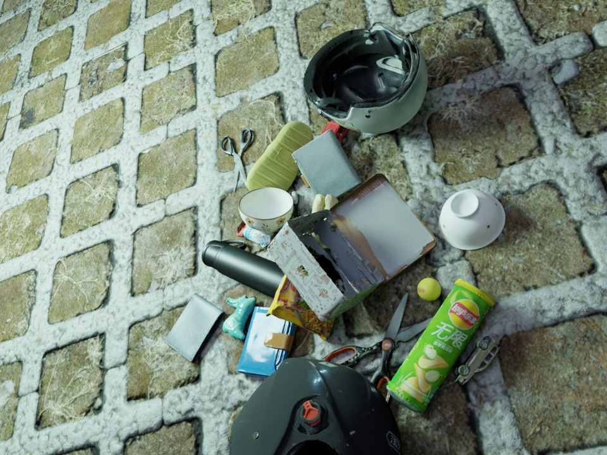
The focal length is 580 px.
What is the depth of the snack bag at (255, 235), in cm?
123.1
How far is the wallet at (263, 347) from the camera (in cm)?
109.5
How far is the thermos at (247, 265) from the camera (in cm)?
117.2
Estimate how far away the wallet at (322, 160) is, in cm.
120.2
